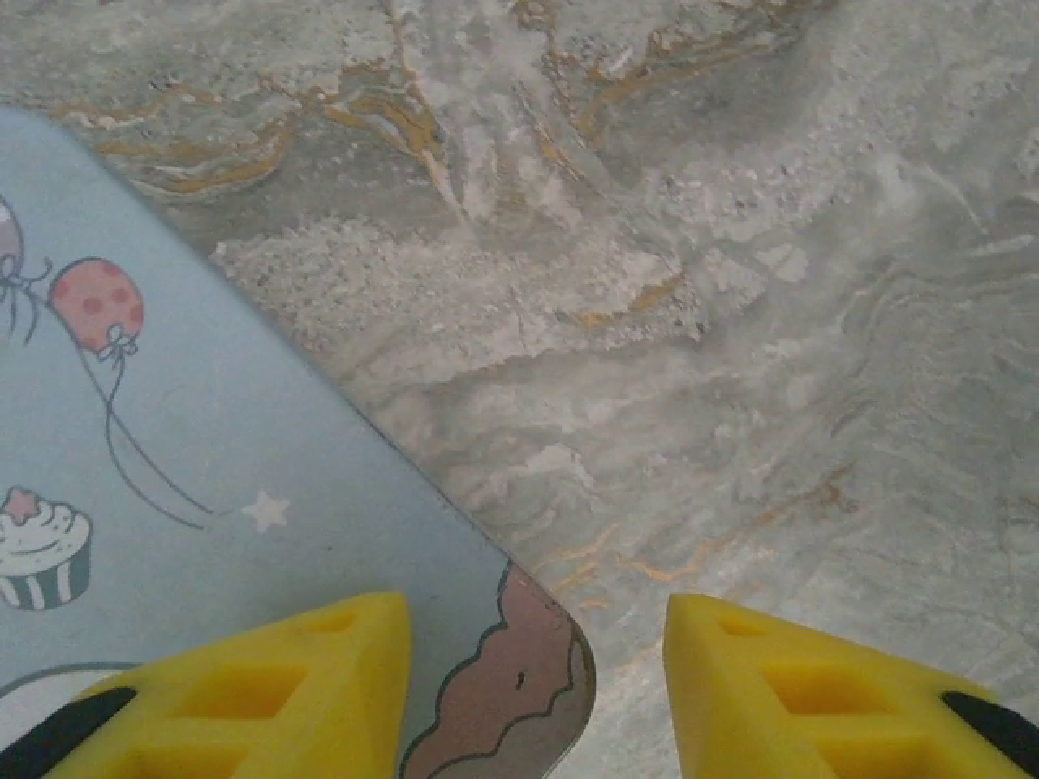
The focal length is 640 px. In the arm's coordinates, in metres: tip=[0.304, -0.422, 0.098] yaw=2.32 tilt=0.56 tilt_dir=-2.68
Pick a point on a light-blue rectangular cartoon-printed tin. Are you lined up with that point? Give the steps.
Light-blue rectangular cartoon-printed tin: at (197, 471)
Going straight down, the gripper lands at: (528, 617)
Error right in the picture ≈ -0.050 m
Error up in the picture ≈ 0.024 m
Picture right, in the arm's axes = (cos(yaw), sin(yaw)) = (cos(2.32), sin(2.32)) = (-0.681, 0.732)
Picture up, in the arm's axes = (-sin(yaw), cos(yaw)) = (-0.732, -0.681)
Move = error right × picture right + error up × picture up = -0.050 × (-0.681, 0.732) + 0.024 × (-0.732, -0.681) = (0.016, -0.053) m
Target = tip + move = (0.304, -0.422) + (0.016, -0.053) = (0.320, -0.475) m
Distance to move = √(0.016² + (-0.053)²) = 0.055 m
Lined up (within 0.02 m)? 0.055 ≥ 0.02, so no
